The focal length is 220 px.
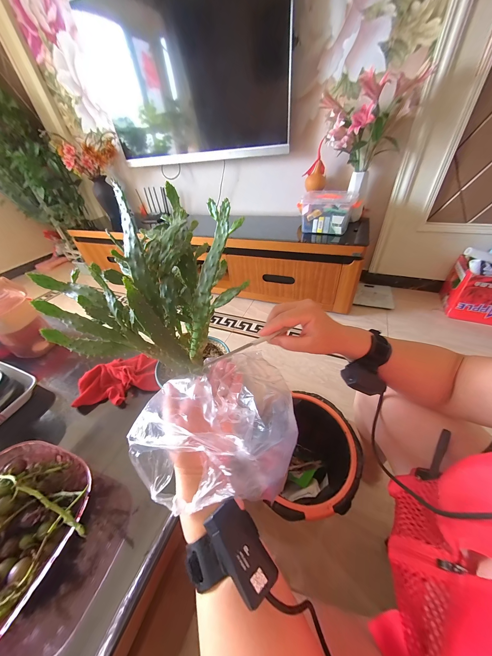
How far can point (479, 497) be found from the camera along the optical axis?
0.227 metres

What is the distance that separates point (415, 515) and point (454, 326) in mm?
1296

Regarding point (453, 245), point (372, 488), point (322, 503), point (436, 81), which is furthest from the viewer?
point (453, 245)

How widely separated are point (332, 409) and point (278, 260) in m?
0.869

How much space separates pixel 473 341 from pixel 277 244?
1.127 m

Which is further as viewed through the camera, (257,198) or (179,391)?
(257,198)

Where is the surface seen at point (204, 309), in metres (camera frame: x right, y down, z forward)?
(-0.057, -0.025, 0.295)

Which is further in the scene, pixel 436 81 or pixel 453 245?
pixel 453 245

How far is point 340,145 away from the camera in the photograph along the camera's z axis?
43.89 inches

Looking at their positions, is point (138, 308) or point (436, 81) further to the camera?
point (436, 81)

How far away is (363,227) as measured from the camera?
136.8 cm

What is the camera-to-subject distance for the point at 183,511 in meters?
0.223

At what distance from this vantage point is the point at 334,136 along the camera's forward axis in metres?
1.035

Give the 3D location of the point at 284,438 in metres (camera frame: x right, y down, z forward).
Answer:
(0.044, 0.126, 0.249)

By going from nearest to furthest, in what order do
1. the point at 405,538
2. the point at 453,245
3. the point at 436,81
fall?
the point at 405,538 < the point at 436,81 < the point at 453,245

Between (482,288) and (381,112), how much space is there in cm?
97.4

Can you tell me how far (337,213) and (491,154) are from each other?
784 mm

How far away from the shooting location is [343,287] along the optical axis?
124.2 centimetres

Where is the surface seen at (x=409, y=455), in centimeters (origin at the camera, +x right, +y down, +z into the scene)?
(29.6, 23.1, 39.3)

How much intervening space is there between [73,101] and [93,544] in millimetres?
2786

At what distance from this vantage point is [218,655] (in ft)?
0.568

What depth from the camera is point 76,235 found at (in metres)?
1.812

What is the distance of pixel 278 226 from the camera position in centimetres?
154.4
